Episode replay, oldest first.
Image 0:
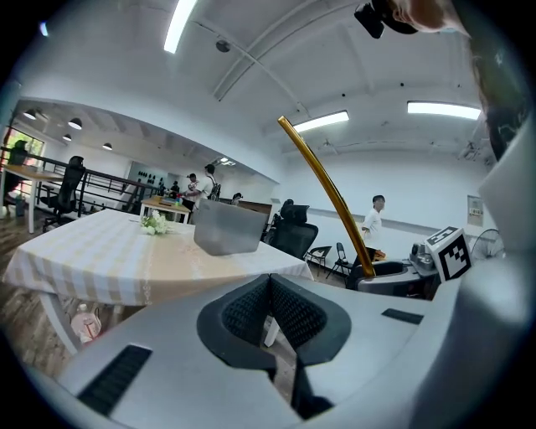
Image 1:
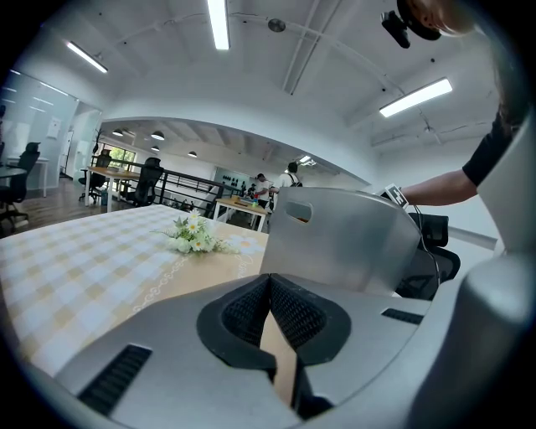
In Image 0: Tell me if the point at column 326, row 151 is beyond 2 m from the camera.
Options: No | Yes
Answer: Yes
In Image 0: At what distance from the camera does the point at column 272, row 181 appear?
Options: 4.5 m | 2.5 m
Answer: 4.5 m
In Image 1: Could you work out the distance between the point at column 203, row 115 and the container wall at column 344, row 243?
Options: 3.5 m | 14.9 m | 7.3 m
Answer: 3.5 m
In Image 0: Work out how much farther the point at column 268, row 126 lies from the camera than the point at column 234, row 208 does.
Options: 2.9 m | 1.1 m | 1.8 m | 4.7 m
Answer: 2.9 m
